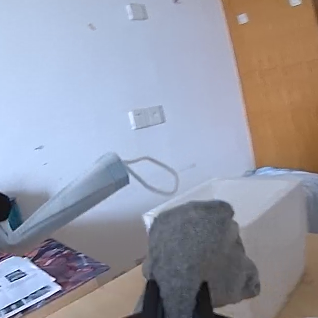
Prompt: The white foam box at (x=259, y=228) vs the grey sock at (x=196, y=254): is the first one nearer the camera? Reply YES or NO.
Response: NO

Prompt: please estimate depth for pixel (x=286, y=60)
Roughly is fine.
Response: 1635 mm

Prompt: Relative to the camera, is pixel (x=17, y=275) farther off than pixel (x=276, y=55)? Reply YES or NO.
Response: NO

Prompt: Could you work out the distance between the grey sock at (x=196, y=254) and pixel (x=286, y=60)? Roughly is fine.
Response: 1780 mm

